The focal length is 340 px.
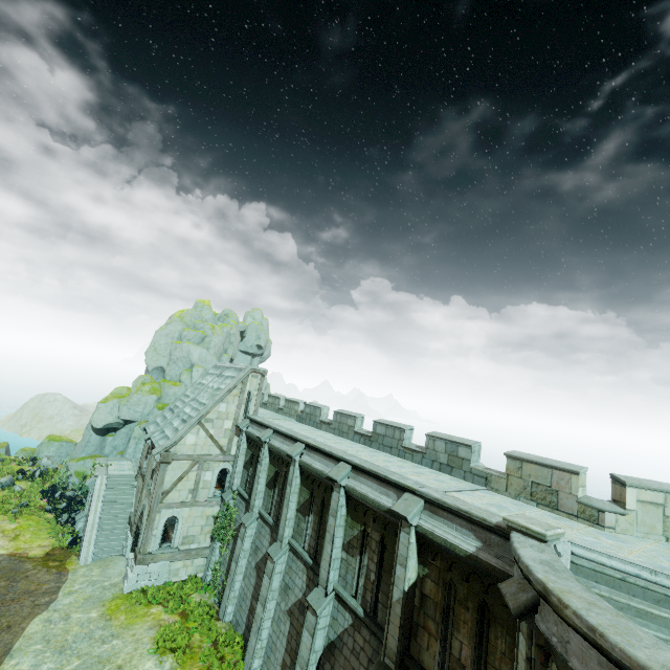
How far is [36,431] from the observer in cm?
6806

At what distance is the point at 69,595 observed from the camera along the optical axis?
58.4 ft

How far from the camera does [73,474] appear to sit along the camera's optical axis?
30609mm

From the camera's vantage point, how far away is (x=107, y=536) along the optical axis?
22422 millimetres

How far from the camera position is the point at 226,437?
72.8 feet

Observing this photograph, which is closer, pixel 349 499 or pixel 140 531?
pixel 349 499

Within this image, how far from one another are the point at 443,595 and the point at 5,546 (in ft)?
88.9

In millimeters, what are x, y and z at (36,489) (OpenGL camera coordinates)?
(-25009, -12921, -28031)

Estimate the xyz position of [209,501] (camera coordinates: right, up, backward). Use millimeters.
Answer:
(-7971, -10639, -21344)

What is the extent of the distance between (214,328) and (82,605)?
86.9ft

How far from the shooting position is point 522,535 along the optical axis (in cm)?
764

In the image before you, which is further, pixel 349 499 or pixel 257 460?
pixel 257 460

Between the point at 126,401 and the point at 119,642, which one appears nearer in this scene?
the point at 119,642

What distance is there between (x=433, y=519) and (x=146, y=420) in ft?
103

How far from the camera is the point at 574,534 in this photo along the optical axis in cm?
876

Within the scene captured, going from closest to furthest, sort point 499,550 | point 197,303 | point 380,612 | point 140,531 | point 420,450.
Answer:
1. point 499,550
2. point 380,612
3. point 420,450
4. point 140,531
5. point 197,303

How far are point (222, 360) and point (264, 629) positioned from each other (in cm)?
3279

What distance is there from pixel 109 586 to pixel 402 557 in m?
18.9

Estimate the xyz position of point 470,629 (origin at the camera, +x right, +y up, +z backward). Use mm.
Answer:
(3408, -7409, -8422)

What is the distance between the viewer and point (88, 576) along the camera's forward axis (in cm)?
1955

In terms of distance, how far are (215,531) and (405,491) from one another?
15.5 m

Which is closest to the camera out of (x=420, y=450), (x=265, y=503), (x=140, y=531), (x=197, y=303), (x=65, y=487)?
(x=420, y=450)

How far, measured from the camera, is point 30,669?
1345 centimetres
